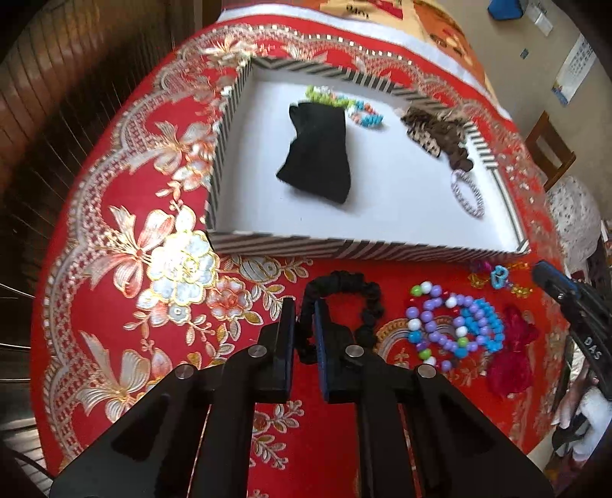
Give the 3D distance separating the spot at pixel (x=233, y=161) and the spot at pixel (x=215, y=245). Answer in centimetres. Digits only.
7.6

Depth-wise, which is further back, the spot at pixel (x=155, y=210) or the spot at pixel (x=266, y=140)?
spot at pixel (x=266, y=140)

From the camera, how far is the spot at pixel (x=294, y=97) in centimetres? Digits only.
22.2

